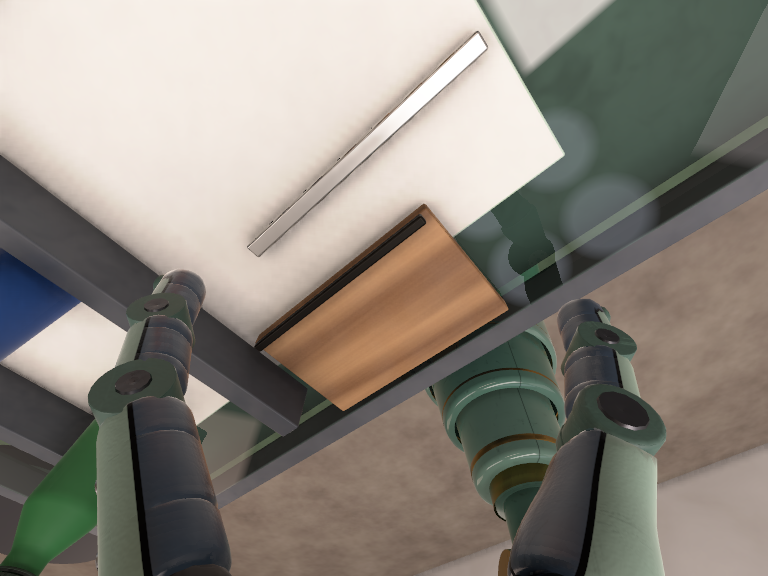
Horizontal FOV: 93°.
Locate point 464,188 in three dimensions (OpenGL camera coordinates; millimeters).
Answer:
(62, 76, -279)

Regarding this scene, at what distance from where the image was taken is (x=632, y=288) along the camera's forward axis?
1.265 meters

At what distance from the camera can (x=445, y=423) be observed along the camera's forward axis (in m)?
0.711

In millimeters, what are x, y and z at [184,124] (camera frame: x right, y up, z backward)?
(-141, 116, -258)

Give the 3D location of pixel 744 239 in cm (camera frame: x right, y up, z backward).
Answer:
(115.9, 15.6, -117.0)

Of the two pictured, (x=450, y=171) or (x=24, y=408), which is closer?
(x=450, y=171)

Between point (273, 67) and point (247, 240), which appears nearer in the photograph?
point (273, 67)

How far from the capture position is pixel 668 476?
180.4 cm

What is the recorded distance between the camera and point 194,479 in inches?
1.79

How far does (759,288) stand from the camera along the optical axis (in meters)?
1.261

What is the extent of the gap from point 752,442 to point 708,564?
0.574 meters

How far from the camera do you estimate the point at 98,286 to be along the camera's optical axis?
0.267 m

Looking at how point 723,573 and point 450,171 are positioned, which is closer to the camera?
point 450,171

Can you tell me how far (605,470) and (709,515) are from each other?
2.361 meters

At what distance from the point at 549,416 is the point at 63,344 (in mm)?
681

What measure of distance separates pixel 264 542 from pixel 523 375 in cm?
224.2

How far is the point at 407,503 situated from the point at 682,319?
154.1 cm

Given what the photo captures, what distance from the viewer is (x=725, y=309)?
1.306 metres

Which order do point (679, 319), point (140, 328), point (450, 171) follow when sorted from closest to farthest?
point (140, 328)
point (450, 171)
point (679, 319)

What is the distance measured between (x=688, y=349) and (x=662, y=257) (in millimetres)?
462

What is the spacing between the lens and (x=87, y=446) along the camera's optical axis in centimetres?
32.1

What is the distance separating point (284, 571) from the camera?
2344 mm

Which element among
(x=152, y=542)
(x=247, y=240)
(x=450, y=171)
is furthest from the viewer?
(x=247, y=240)
